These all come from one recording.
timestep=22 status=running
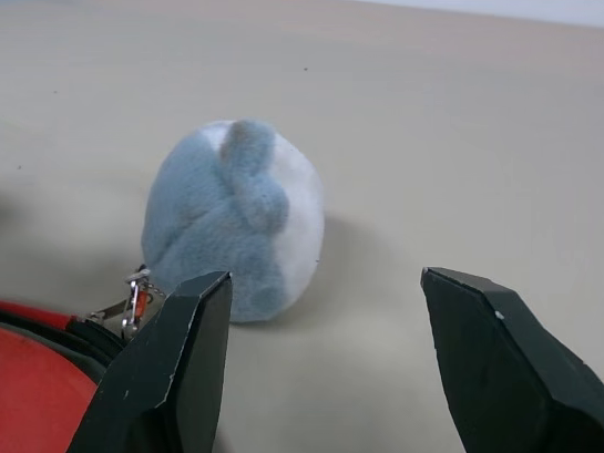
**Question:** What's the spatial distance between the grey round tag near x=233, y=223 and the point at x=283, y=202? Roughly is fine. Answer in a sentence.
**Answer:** Measured point to point, the grey round tag near x=233, y=223 and the point at x=283, y=202 are 2 centimetres apart.

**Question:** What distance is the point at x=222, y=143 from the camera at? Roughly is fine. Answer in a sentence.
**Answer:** From where the picture was taken, the point at x=222, y=143 is about 14 centimetres away.

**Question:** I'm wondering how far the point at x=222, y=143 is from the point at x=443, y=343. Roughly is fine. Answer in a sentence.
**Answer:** Measured point to point, the point at x=443, y=343 and the point at x=222, y=143 are 9 centimetres apart.

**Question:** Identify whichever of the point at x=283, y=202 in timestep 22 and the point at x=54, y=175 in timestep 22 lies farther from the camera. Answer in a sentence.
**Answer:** Between the point at x=283, y=202 in timestep 22 and the point at x=54, y=175 in timestep 22, the one lying at greater depth is the point at x=54, y=175 in timestep 22.

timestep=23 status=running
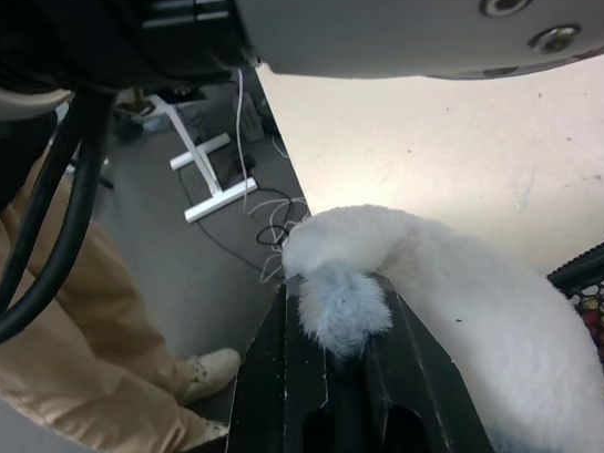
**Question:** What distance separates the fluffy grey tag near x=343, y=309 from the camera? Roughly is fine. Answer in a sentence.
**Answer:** In camera coordinates, the fluffy grey tag near x=343, y=309 has a depth of 7 centimetres.

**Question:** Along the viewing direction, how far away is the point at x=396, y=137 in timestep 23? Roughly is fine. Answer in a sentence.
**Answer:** Relative to the camera, the point at x=396, y=137 in timestep 23 sits at a depth of 24 centimetres.

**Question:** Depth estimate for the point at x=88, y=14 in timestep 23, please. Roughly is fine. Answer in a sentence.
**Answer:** In camera coordinates, the point at x=88, y=14 in timestep 23 has a depth of 7 centimetres.

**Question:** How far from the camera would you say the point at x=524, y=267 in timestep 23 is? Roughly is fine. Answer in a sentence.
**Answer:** Looking through the camera, the point at x=524, y=267 in timestep 23 is about 10 centimetres away.

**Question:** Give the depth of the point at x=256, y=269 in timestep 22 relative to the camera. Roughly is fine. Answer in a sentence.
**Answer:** Relative to the camera, the point at x=256, y=269 in timestep 22 sits at a depth of 15 centimetres.

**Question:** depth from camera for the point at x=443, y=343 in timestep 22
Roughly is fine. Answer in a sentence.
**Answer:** The camera depth at the point at x=443, y=343 in timestep 22 is 9 centimetres.

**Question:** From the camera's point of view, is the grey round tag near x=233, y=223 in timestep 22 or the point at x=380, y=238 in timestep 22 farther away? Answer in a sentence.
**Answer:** Measured from the camera, the farther of the point at x=380, y=238 in timestep 22 and the grey round tag near x=233, y=223 in timestep 22 is the point at x=380, y=238 in timestep 22.

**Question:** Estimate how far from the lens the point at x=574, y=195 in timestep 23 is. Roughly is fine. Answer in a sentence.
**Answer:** The estimated depth of the point at x=574, y=195 in timestep 23 from the camera is 18 centimetres.

